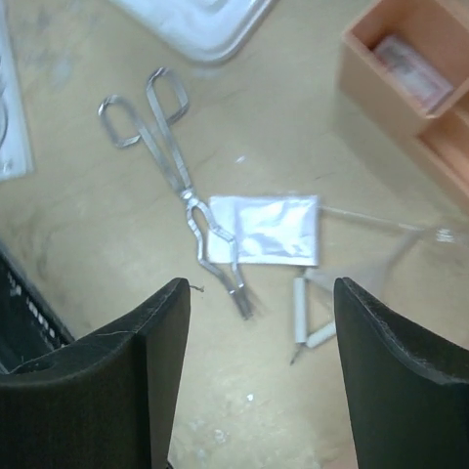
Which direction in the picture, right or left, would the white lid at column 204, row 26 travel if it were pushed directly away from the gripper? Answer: left
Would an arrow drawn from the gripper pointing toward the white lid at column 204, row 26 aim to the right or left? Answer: left
